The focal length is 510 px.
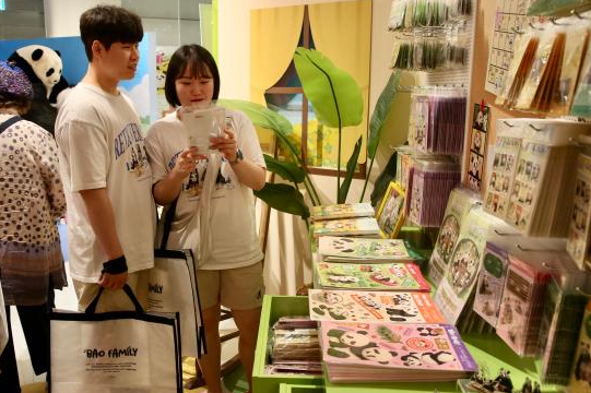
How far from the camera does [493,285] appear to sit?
43.2 inches

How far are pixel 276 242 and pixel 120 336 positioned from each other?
75.3 inches

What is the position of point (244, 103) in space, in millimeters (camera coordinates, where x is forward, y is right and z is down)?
(3012, -302, -551)

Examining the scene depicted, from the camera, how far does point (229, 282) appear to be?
2219mm

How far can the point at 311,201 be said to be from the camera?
133 inches

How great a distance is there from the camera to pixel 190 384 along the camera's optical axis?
2.76 metres

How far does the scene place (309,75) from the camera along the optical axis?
105 inches

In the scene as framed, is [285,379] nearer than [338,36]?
Yes

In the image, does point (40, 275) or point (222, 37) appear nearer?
point (40, 275)

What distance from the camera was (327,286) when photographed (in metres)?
1.61

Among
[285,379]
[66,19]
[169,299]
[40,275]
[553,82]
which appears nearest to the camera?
[553,82]

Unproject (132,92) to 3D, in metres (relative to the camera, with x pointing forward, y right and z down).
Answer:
(4.80, -1.52, -0.98)

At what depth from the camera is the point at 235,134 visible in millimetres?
2142

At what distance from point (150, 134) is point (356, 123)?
3.99ft

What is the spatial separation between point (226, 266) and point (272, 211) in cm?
154

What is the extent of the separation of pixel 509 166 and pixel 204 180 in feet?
4.47

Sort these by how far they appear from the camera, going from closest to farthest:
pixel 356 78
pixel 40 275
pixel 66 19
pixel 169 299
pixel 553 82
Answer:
pixel 553 82, pixel 169 299, pixel 40 275, pixel 356 78, pixel 66 19

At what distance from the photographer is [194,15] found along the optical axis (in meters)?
7.73

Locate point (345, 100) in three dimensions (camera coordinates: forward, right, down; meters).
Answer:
(2.73, 0.27, -0.51)

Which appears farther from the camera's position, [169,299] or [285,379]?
[169,299]

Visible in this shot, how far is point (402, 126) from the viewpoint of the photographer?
296cm

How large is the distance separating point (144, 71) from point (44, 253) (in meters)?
2.66

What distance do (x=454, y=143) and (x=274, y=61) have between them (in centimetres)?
180
